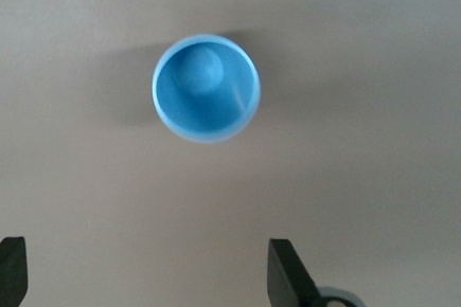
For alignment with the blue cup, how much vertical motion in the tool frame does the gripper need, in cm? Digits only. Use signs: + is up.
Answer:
6.9
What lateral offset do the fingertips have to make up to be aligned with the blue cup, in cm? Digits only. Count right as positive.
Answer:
4.2
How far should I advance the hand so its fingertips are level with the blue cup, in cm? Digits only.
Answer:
24.3
